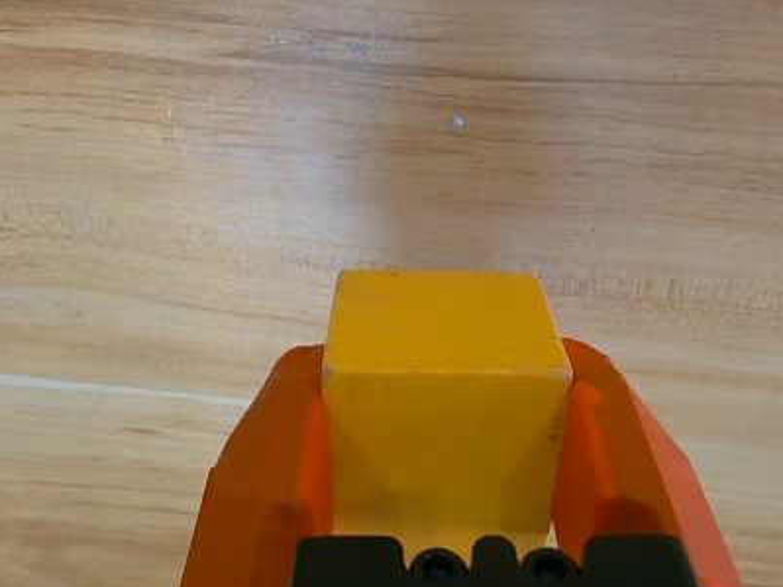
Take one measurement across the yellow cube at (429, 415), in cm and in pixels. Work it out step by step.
Physical span ≈ 3.8 cm
Edges: (328, 415), (564, 415)
Span in pixels = 564 − 328 = 236 px
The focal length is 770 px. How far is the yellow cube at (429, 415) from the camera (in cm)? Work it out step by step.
Distance = focal length × physical span ÷ span in pixels = 770 × 3.8 ÷ 236 = 12.4 cm
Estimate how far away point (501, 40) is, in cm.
17.7
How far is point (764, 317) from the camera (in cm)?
20.5
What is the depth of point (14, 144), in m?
0.193
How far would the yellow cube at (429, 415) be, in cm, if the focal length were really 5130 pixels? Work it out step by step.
Distance = focal length × physical span ÷ span in pixels = 5130 × 3.8 ÷ 236 = 82.6 cm
